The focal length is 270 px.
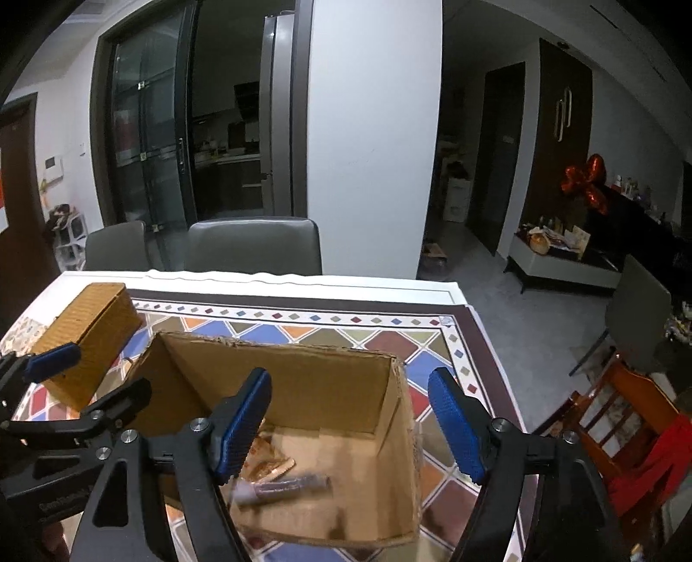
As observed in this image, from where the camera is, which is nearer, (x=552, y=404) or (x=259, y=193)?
(x=552, y=404)

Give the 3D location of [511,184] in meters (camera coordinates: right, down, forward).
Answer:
(1.534, -1.074, 2.037)

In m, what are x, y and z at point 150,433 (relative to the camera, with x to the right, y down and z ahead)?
(-0.190, 0.129, 0.176)

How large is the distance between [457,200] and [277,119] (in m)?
2.593

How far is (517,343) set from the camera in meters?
1.446

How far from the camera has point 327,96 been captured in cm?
92.8

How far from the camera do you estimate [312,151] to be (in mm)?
1084

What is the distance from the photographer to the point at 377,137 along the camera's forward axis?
104.0cm

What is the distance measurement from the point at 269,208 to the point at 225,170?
200.6cm

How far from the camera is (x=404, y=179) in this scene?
1.152 m

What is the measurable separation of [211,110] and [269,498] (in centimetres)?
389.2

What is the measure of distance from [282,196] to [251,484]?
1401mm

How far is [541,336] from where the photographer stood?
1487 millimetres

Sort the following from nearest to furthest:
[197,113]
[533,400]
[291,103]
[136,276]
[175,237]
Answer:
1. [136,276]
2. [291,103]
3. [533,400]
4. [175,237]
5. [197,113]

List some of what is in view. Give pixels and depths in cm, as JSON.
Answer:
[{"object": "slim dark bar wrapper", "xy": [285, 483], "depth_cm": 22.5}]

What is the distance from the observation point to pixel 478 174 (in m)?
2.702

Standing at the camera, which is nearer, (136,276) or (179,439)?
(179,439)

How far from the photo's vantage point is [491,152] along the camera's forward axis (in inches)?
93.52
